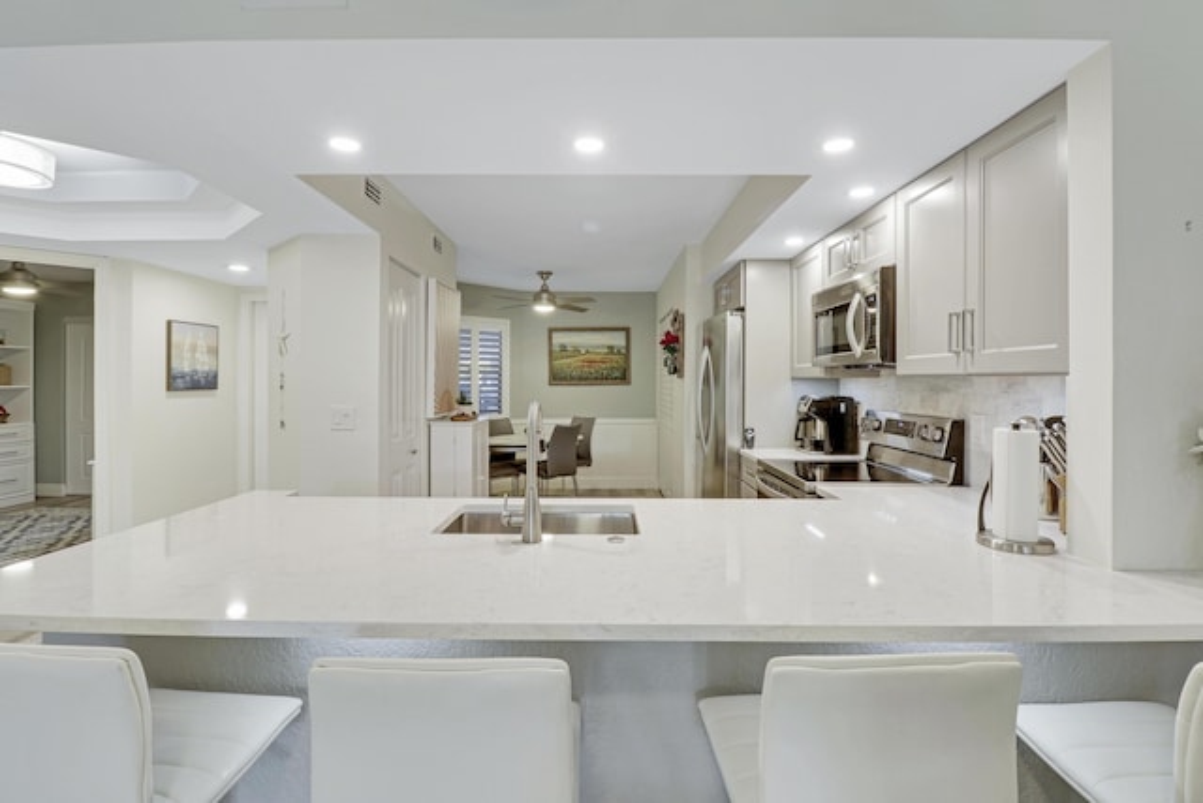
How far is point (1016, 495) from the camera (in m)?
1.559
